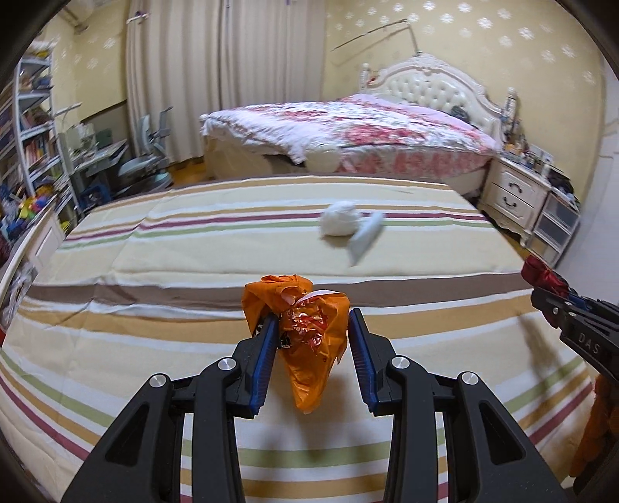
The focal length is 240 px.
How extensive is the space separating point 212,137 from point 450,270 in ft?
5.785

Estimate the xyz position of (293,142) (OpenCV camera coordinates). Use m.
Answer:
(-0.054, -0.339, 0.623)

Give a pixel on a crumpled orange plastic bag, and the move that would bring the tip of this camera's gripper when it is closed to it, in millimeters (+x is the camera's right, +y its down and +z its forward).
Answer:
(306, 329), offset (-3, -4, -29)

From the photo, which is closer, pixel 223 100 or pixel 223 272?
pixel 223 272

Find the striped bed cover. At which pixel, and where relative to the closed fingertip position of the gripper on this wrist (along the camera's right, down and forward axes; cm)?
(155, 348), offset (-12.4, 3.5, 1.7)

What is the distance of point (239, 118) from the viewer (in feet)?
3.278

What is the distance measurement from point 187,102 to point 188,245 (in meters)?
2.682

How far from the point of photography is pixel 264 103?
240.6 cm

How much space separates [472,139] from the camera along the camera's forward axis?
113.1 centimetres

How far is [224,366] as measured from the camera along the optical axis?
0.072 m

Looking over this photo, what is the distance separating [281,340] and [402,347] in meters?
0.101

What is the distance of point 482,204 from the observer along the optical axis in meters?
1.524

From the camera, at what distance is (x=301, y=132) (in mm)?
641

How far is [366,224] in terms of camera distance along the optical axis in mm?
253

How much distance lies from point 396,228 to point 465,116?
2.153 m

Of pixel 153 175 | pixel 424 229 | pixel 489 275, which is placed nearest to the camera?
pixel 489 275

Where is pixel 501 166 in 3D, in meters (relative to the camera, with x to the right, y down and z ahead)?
(1.416, -0.696, 1.251)

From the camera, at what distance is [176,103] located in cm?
184.0
